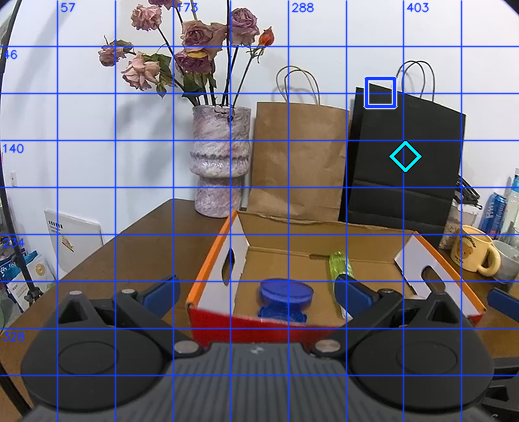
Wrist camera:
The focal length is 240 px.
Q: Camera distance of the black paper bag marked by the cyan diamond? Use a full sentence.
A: Along the camera's viewing axis, the black paper bag marked by the cyan diamond is 41.6 cm out.
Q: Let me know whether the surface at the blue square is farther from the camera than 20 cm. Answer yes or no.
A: yes
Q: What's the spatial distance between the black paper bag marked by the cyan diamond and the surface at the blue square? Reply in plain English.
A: Straight-line distance, the black paper bag marked by the cyan diamond to the surface at the blue square: 13.9 cm.
